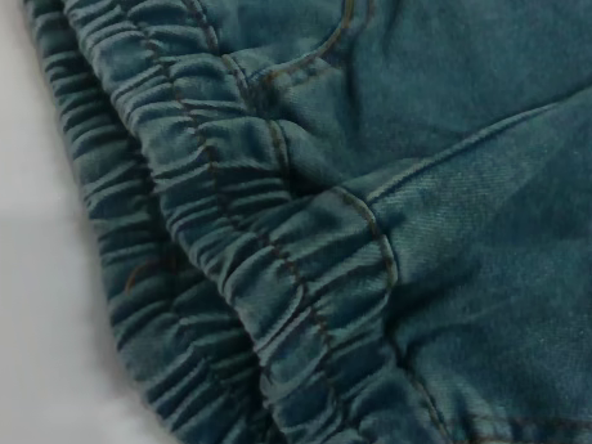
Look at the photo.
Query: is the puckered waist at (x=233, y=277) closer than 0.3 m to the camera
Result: Yes.
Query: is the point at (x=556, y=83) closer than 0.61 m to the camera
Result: Yes.
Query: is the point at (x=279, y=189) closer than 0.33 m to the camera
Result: Yes.
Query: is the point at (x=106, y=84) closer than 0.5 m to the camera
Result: Yes.
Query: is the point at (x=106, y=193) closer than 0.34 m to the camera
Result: Yes.
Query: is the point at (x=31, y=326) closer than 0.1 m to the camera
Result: No.
